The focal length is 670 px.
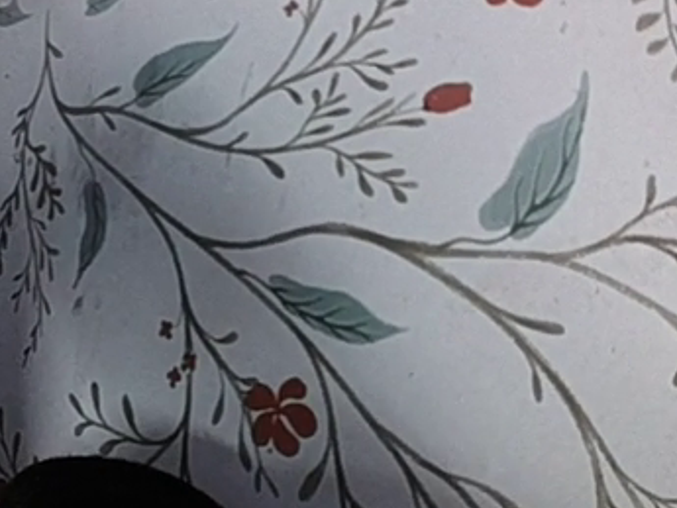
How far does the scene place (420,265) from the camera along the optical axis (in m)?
0.12

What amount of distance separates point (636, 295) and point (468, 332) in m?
0.03

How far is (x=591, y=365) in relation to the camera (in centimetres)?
9.9

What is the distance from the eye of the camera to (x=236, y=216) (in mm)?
138

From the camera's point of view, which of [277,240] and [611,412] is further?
[277,240]

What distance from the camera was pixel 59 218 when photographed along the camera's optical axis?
0.17 meters

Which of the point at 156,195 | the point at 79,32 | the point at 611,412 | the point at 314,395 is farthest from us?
the point at 79,32

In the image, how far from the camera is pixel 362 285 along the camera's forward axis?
121 millimetres

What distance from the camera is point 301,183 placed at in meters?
0.13

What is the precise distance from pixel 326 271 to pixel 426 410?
1.27 inches

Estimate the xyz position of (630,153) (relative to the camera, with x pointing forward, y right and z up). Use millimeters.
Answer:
(103, 49, 17)

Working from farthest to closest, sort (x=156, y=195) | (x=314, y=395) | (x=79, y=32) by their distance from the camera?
(x=79, y=32), (x=156, y=195), (x=314, y=395)

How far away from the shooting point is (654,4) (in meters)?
0.11

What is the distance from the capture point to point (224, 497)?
0.12 meters

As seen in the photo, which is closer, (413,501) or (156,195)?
(413,501)

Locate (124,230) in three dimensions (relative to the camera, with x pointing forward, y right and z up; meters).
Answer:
(0.152, -0.050, 0.006)

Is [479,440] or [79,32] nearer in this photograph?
[479,440]

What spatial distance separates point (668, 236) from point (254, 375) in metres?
0.08

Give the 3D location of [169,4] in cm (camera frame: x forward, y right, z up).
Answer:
(16.5, -4.4, 6.6)

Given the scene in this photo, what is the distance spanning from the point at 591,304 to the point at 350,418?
0.05m

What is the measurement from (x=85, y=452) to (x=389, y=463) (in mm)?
76

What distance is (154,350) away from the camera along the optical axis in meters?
0.14

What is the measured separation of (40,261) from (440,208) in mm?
109
